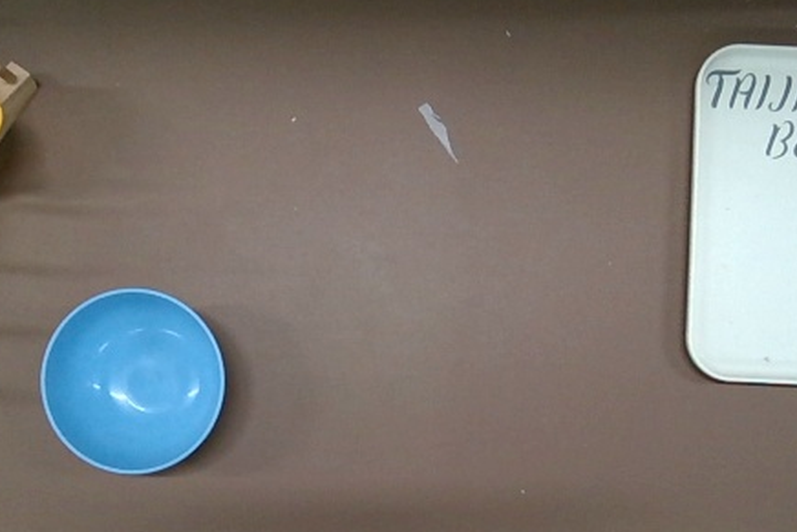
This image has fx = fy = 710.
Prompt: The blue bowl width? A rough figure will do. Tell me briefly.
Response: The width across the blue bowl works out to 13 cm.

